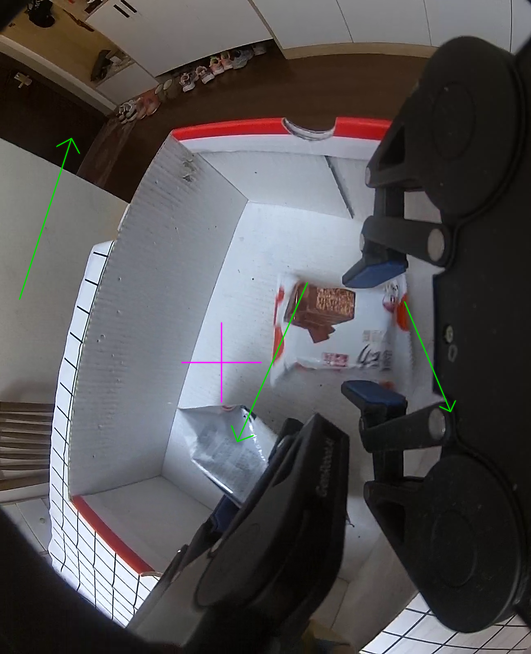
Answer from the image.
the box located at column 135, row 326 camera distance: 0.19 m.
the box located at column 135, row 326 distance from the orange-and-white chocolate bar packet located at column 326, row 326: 0.13 m.
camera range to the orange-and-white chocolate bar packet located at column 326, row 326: 0.18 m.
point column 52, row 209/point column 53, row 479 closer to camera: Point column 53, row 479.
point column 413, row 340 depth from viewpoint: 0.19 m.
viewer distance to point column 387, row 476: 0.08 m.
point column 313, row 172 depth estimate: 0.16 m.
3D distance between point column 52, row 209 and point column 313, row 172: 1.02 m.
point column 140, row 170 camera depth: 1.55 m.
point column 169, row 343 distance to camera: 0.23 m.
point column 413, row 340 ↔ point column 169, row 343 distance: 0.18 m.
